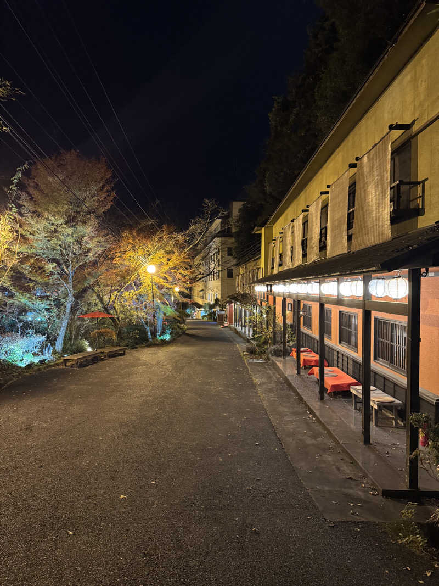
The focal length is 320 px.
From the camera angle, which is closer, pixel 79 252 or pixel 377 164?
pixel 377 164

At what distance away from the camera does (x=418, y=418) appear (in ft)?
13.5

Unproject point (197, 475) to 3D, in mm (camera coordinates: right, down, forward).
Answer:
(-367, 3012, 5230)

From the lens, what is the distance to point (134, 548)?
3.62 metres

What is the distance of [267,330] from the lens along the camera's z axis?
18156 mm

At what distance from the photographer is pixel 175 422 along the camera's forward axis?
762 cm

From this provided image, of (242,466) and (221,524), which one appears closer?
(221,524)

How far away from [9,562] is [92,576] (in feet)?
3.33

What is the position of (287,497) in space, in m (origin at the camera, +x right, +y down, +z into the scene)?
(1.00, 3.01, 4.66)

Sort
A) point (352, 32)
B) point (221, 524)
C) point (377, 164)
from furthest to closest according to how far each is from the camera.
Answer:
point (352, 32) > point (377, 164) > point (221, 524)

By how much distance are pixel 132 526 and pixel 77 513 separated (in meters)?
0.87

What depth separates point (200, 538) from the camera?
149 inches

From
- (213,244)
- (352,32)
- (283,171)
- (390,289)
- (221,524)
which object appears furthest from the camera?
(213,244)

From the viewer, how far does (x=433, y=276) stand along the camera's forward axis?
19.3ft

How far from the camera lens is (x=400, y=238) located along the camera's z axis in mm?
5879

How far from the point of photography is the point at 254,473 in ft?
17.5

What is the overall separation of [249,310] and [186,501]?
53.6 ft

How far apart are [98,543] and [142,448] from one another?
2535mm

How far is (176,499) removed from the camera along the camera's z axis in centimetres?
457

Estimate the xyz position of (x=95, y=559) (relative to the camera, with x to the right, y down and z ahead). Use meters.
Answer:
(-1.36, 2.92, 3.47)

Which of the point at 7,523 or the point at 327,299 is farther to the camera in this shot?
the point at 327,299

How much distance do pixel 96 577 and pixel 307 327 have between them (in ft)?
45.0

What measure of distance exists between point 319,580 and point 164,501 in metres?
2.22
